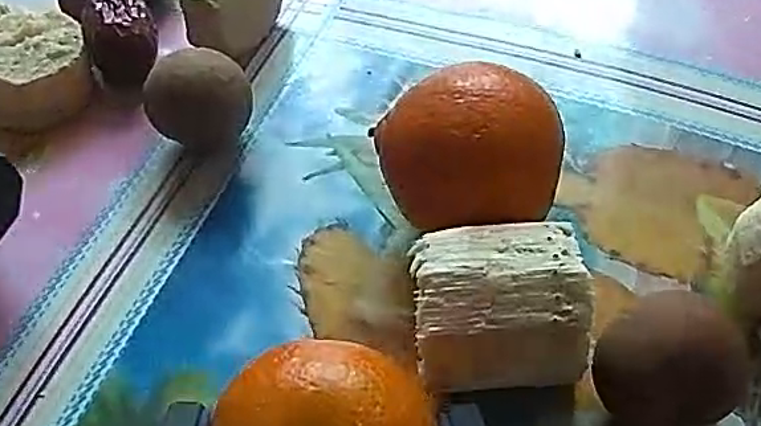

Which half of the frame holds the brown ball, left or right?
Left.
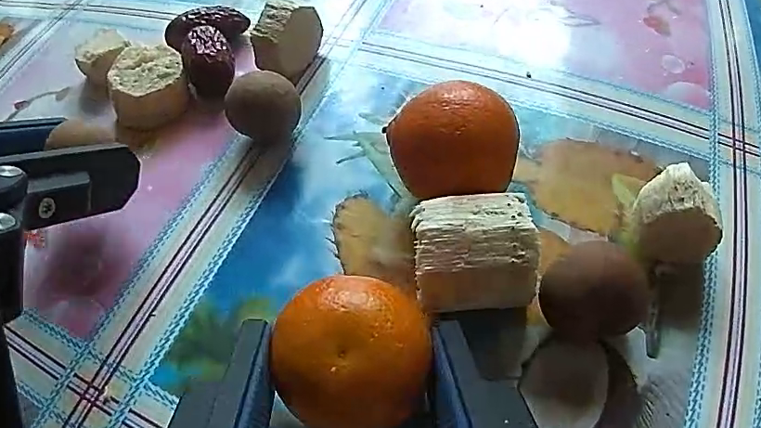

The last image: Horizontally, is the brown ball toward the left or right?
Left.
